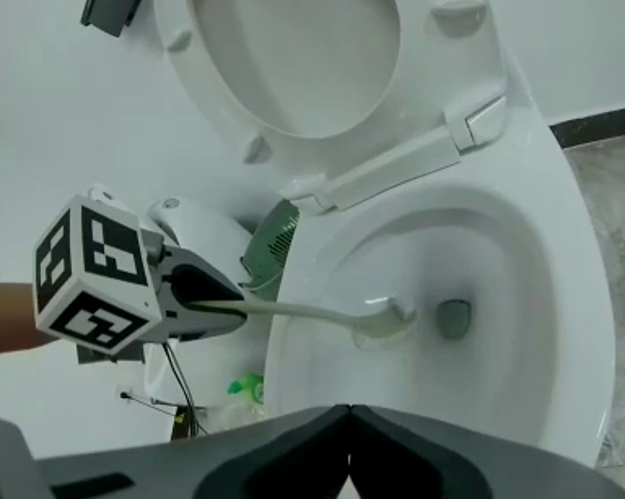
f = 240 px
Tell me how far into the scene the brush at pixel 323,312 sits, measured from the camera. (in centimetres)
about 34.1 cm
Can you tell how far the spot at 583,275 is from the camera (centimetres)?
about 10.8 cm
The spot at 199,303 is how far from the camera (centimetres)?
about 26.2 cm
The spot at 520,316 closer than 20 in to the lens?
yep
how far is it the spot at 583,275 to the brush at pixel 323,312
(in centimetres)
about 29.9 cm
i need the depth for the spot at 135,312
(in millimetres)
about 144 mm
